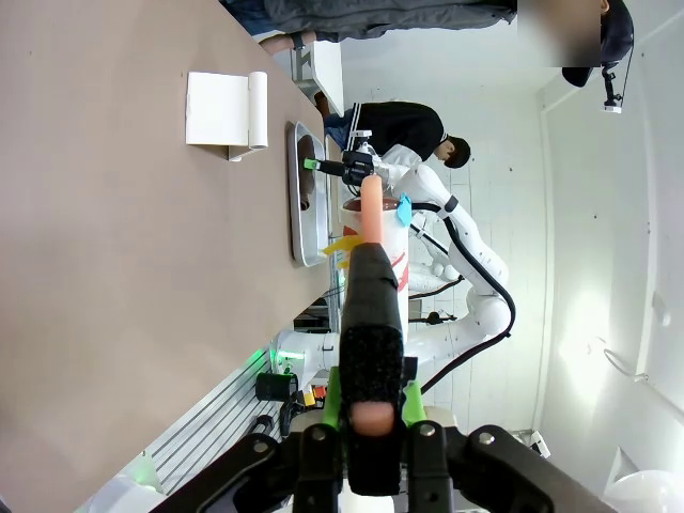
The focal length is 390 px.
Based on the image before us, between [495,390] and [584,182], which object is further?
[495,390]

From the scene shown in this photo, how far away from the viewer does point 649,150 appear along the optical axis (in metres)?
1.675

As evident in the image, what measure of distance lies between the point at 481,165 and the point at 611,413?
2.500 meters

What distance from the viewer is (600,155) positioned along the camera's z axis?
2.301m

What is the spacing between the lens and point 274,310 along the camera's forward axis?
0.782 metres

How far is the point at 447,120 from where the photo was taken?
353.0cm

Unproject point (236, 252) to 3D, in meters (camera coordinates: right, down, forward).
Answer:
(-0.171, -0.016, 0.613)

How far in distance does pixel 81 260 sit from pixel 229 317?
0.310 meters

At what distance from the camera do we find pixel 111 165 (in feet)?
1.065

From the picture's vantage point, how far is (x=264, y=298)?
73.1cm

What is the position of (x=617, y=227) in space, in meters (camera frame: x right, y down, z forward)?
(1.858, -0.240, 2.161)

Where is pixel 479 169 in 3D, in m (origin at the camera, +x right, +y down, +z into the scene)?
(1.322, -0.900, 3.522)

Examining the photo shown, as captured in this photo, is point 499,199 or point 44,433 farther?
point 499,199

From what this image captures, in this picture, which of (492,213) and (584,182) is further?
(492,213)

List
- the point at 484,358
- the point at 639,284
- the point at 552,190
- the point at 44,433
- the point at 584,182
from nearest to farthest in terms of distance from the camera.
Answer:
1. the point at 44,433
2. the point at 639,284
3. the point at 584,182
4. the point at 552,190
5. the point at 484,358

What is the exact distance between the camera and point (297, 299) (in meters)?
0.938

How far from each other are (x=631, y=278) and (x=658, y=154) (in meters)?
0.823

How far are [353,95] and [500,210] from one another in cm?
185.9

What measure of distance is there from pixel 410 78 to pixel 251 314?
3482 mm

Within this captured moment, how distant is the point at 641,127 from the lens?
5.635 ft

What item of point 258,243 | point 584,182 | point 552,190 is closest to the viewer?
point 258,243

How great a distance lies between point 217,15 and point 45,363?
550 millimetres

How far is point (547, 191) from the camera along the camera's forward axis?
3.403m
